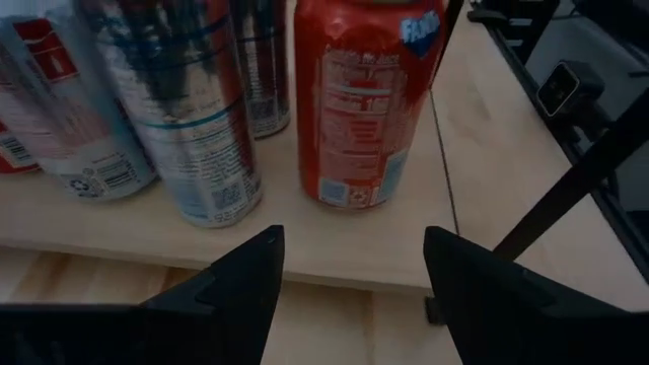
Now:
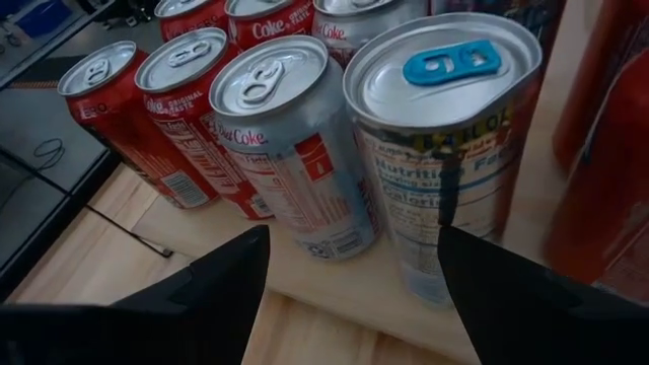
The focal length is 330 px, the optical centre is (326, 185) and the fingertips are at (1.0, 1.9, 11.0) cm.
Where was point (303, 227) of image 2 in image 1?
[54, 149]
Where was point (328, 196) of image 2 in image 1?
[74, 102]
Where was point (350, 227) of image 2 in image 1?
[116, 153]
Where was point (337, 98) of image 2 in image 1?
out of view
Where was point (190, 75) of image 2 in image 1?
out of view
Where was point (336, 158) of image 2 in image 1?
[79, 60]
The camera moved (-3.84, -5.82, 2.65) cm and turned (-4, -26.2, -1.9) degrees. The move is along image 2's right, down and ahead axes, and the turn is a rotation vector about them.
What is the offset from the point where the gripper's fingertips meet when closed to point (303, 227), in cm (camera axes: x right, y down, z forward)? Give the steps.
Same point in image 1: (54, 149)
Lens distortion: small
Without the rotation = (54, 149) rotated by (4, 26.2, 1.9) degrees = (248, 130)
Parallax in y = 130 - 227 = -97 px
Pixels from centre = 130 - 185 = -55 px
Depth = (focal length * move down - pixels from centre * move ahead) / parallax = (330 * (-5.82) - (-55) * 2.65) / (-97) = (-1920.6 - (-145.75)) / (-97) = -1774.85 / (-97) = 18.3 cm
Right of the camera = (x - centre x) * depth / focal length = (303 - 326) * 18.3 / 330 = -1.3 cm
Down from the camera = (y - centre y) * depth / focal length = (227 - 185) * 18.3 / 330 = 2.3 cm
Offset = (right, down, depth) - fingertips = (-1.3, 2.3, 18.3) - (1.0, 1.9, 11.0) = (-2.3, 0.4, 7.3) cm
Would the fingertips close on that exact spot? no
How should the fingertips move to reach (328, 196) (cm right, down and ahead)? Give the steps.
Same point in image 1: (74, 102)
Lens distortion: small
Without the rotation = (74, 102) rotated by (4, 26.2, 1.9) degrees = (261, 91)
Parallax in y = 91 - 196 = -105 px
Pixels from centre = 91 - 185 = -94 px
Depth = (focal length * move down - pixels from centre * move ahead) / parallax = (330 * (-5.82) - (-94) * 2.65) / (-105) = (-1920.6 - (-249.1)) / (-105) = -1671.5 / (-105) = 15.9 cm
Right of the camera = (x - centre x) * depth / focal length = (328 - 326) * 15.9 / 330 = 0.1 cm
Down from the camera = (y - centre y) * depth / focal length = (196 - 185) * 15.9 / 330 = 0.5 cm
Offset = (right, down, depth) - fingertips = (0.1, 0.5, 15.9) - (1.0, 1.9, 11.0) = (-0.9, -1.4, 4.9) cm
Would the fingertips close on that exact spot? no
